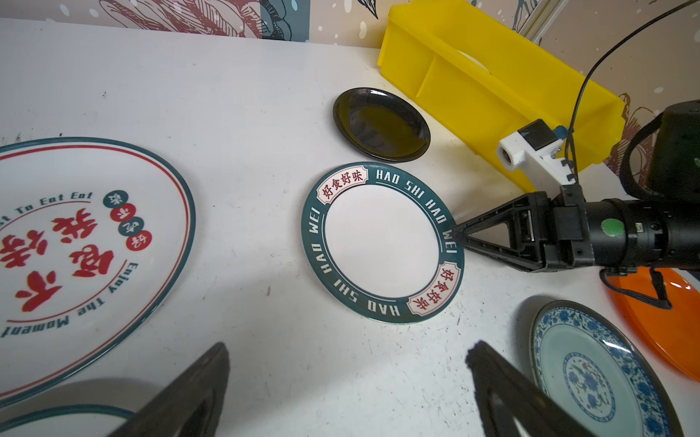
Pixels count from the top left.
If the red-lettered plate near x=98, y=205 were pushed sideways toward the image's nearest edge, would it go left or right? left
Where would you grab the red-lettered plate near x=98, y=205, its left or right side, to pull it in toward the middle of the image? right
